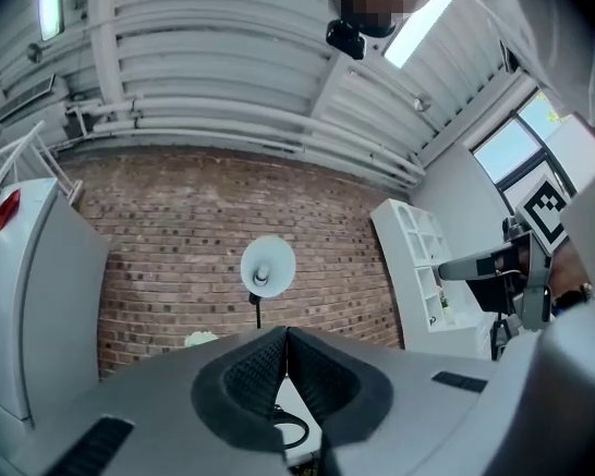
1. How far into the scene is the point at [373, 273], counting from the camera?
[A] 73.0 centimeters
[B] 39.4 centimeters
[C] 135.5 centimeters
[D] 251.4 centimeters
[C] 135.5 centimeters
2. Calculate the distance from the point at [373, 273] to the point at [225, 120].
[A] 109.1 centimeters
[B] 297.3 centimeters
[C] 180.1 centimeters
[C] 180.1 centimeters
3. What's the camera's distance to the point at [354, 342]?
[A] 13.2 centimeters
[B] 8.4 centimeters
[B] 8.4 centimeters
